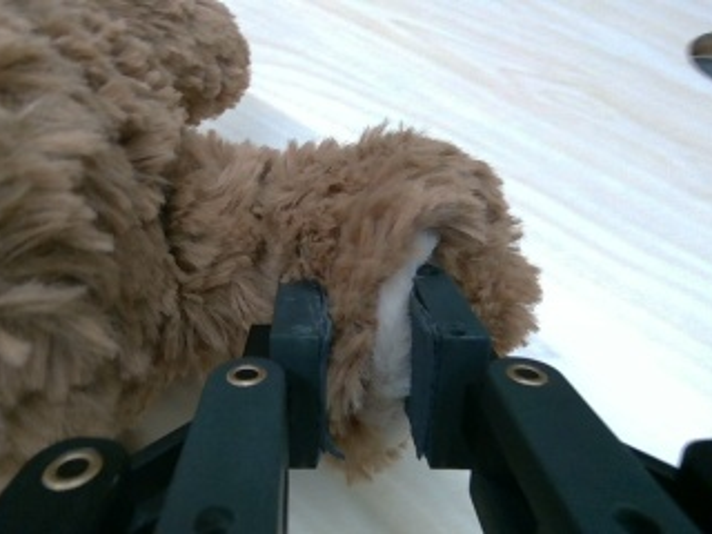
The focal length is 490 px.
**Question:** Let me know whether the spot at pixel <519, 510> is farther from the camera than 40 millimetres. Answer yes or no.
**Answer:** Yes.

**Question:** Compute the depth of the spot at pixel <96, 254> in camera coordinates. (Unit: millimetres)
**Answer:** 79 millimetres.

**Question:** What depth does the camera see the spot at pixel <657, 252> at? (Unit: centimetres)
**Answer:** 21.8 centimetres.

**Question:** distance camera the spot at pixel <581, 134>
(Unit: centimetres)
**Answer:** 25.0 centimetres.

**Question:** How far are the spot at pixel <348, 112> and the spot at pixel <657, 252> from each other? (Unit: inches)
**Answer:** 6.2 inches.

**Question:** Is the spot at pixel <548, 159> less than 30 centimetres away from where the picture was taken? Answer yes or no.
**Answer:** Yes.

